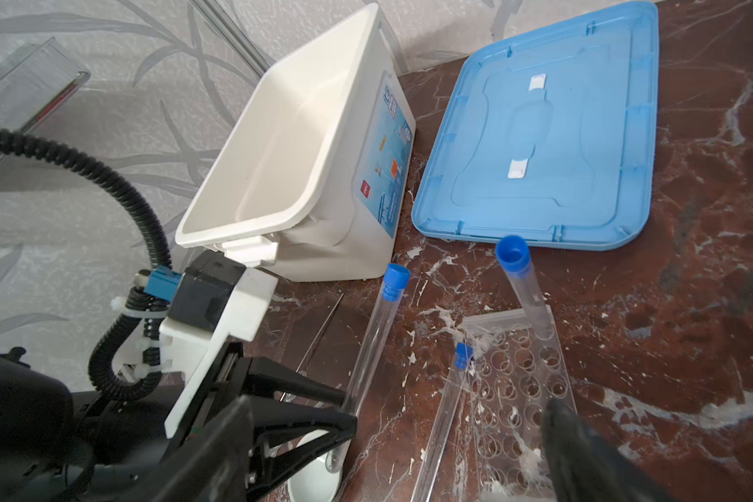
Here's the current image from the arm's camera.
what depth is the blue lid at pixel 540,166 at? 34.9 centimetres
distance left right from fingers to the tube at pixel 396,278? 0.4 centimetres right
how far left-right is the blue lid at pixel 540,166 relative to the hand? 17.7 centimetres right
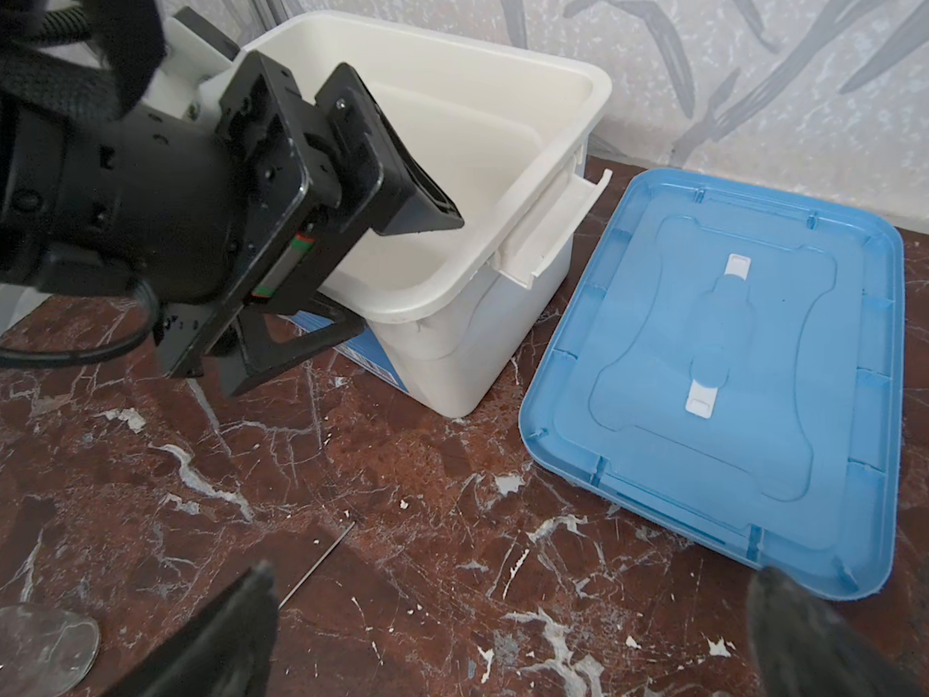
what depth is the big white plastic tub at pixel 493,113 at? 40.2 centimetres
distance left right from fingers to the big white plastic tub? 0.6 centimetres left
